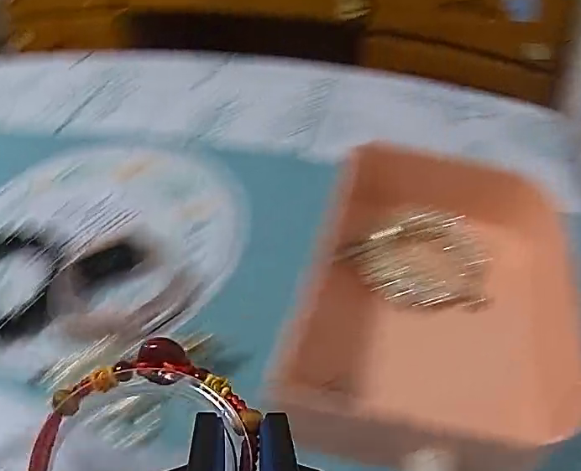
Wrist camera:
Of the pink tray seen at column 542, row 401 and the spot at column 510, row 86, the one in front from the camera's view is the pink tray seen at column 542, row 401.
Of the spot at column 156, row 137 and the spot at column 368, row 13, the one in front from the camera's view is the spot at column 156, row 137.
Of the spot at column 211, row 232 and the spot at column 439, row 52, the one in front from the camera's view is the spot at column 211, row 232.
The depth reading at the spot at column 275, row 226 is 31.2 centimetres.
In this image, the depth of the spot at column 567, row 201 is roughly 34.1 centimetres.
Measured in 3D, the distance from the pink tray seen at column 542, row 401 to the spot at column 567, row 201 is 17.9 centimetres.
